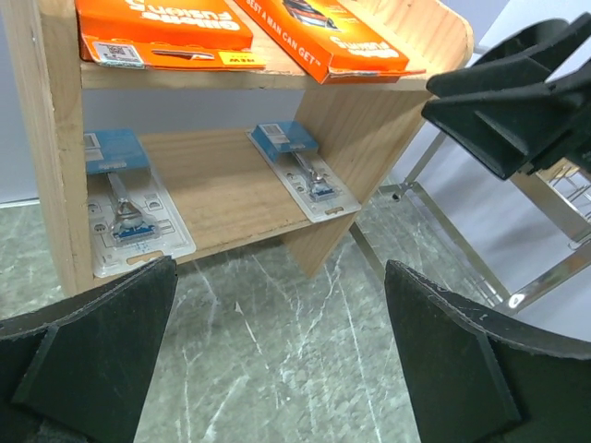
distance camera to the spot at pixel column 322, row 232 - 0.639 m
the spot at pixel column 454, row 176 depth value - 0.944 m
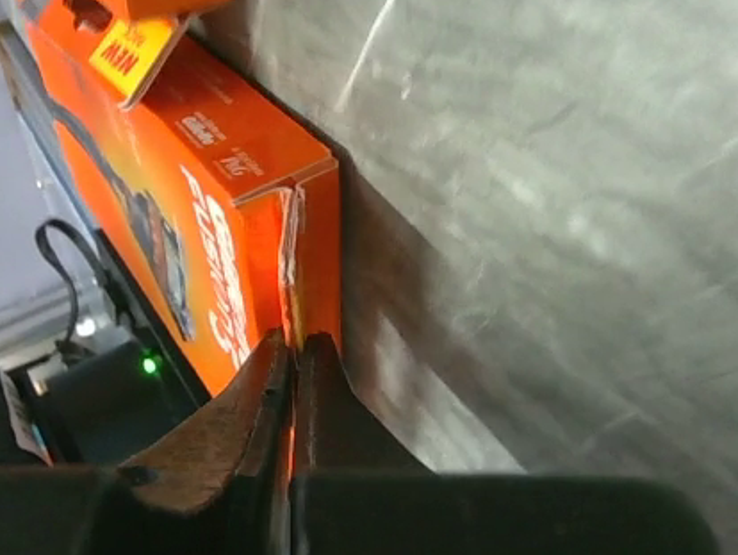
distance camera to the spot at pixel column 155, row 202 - 0.189 m
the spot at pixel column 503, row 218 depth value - 0.110 m
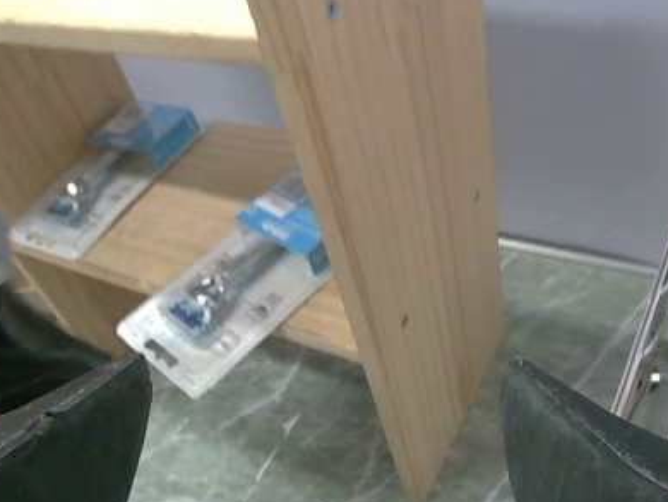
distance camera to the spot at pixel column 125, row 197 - 0.602 m
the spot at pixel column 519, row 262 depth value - 0.734 m
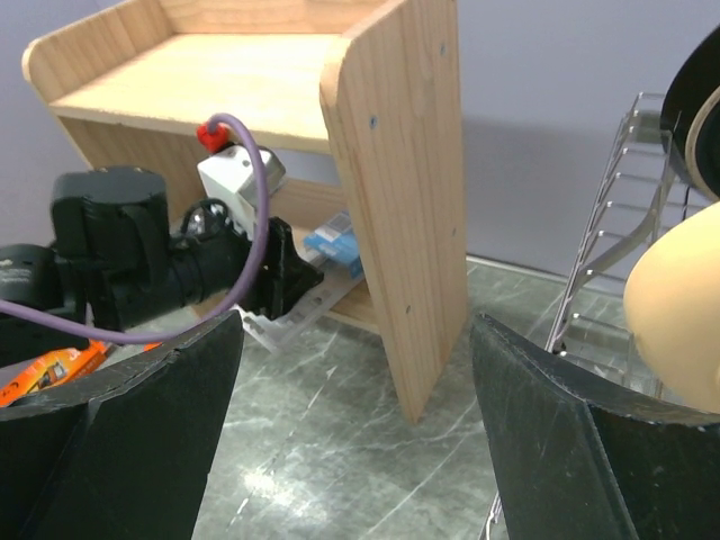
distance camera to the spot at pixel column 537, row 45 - 0.502 m
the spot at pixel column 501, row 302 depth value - 0.712 m
